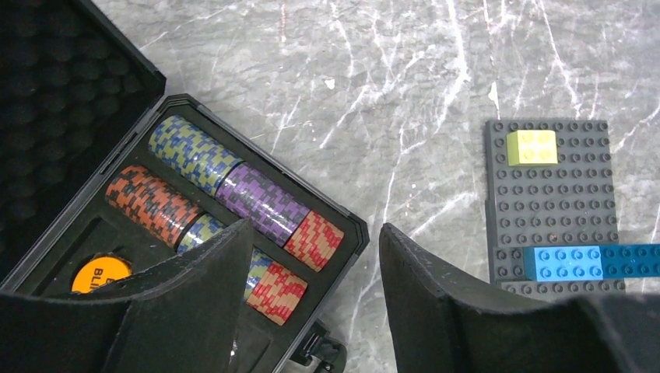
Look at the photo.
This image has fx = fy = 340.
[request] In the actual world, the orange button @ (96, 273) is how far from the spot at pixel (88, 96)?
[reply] Approximately 14 centimetres.
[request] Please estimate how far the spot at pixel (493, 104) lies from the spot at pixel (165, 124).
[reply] Approximately 32 centimetres.
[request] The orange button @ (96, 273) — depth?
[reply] Approximately 27 centimetres.
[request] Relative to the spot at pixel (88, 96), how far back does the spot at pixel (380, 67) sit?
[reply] Approximately 12 centimetres.
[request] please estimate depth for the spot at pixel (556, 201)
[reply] Approximately 33 centimetres.
